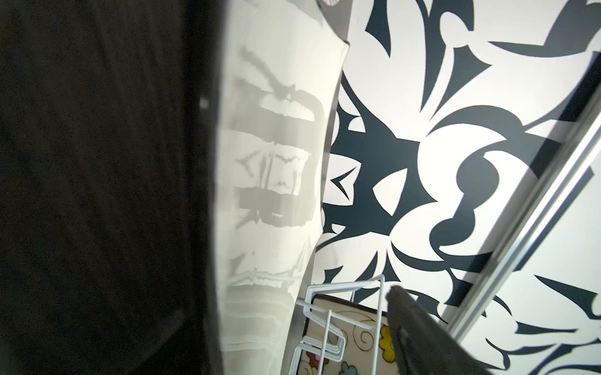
I'd like to know which is nearer the camera: the point at column 509, row 337 or the point at column 439, row 57. Answer: point at column 439, row 57
Let me know the depth of the point at column 401, row 27. Report lengths in inches. Just the number. Answer: 13.8
Work out whether the point at column 215, row 327 or the point at column 524, row 191 is the more distant one. Answer: point at column 524, row 191
How far would I have to move to get from the point at column 215, row 327 to the point at column 524, row 191 in a straight line in inches? Just the number. Answer: 22.0
Work out how far the point at column 346, row 113 is from the camera's viewpoint. Report lengths in inches. Just the number. Answer: 16.8
In the actual world, the point at column 439, row 57 is how far from the point at column 401, row 27 in inches? Just the number. Answer: 3.1
How far apart, point to point, are the point at column 346, row 113 and the point at column 461, row 97 in inches? Just the number. Answer: 7.9
